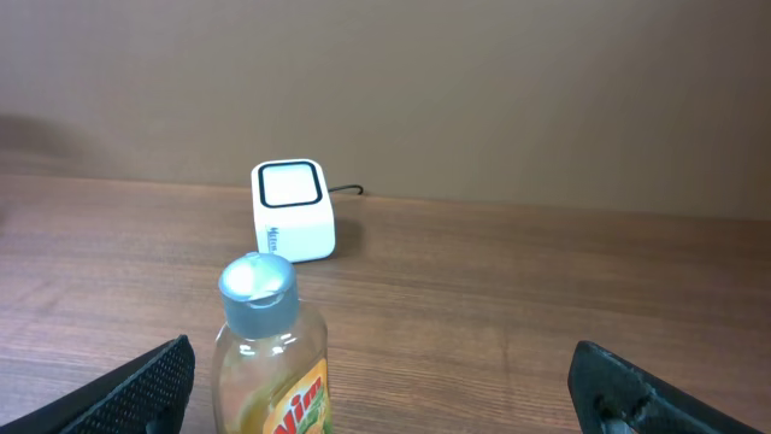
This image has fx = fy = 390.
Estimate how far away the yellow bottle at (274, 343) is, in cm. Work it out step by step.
True span ≈ 4.8 cm
Opposite edges: (217, 343), (325, 343)
Apparent span = 325 - 217 = 108 px
Distance from the camera = focal length * true span / apparent span = 390 * 4.8 / 108 = 17.3 cm
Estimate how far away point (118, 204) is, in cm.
60.0
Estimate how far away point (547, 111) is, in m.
0.54
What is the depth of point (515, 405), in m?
0.29
